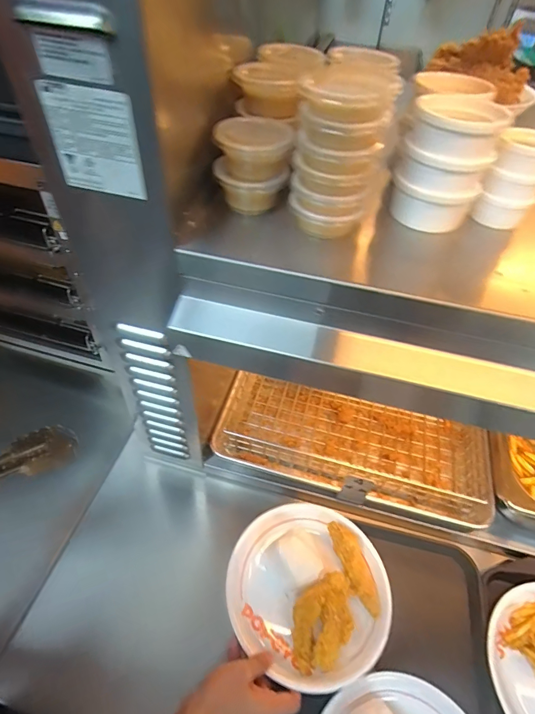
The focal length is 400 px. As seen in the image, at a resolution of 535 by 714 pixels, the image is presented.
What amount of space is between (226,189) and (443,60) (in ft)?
1.763

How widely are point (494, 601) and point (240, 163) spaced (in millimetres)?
658

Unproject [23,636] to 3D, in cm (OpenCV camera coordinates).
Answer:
(-33.4, 38.3, 55.1)

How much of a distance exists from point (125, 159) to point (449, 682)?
71.4cm

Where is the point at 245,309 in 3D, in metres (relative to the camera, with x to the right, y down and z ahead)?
(-0.021, -0.046, 0.395)

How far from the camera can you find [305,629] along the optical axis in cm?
50.7

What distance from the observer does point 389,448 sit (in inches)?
27.49

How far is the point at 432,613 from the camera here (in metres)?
0.579

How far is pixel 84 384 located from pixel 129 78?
699 millimetres

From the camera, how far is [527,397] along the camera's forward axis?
14.63 inches

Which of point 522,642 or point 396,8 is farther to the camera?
point 396,8

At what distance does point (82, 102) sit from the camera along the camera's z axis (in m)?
0.292

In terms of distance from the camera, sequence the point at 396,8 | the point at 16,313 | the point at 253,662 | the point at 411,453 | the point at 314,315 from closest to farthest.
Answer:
the point at 314,315 → the point at 253,662 → the point at 411,453 → the point at 16,313 → the point at 396,8

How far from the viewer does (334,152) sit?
13.41 inches

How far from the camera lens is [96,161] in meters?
0.320

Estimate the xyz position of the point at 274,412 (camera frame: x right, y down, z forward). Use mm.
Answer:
(12, 101, 735)

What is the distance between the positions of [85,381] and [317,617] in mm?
626

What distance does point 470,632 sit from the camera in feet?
1.825

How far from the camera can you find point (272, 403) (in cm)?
74.8

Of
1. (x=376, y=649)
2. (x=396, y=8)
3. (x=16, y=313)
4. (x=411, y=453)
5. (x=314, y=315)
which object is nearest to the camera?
(x=314, y=315)

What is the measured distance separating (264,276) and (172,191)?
4.27 inches

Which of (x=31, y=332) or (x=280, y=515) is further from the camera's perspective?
(x=31, y=332)

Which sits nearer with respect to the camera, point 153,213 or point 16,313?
point 153,213
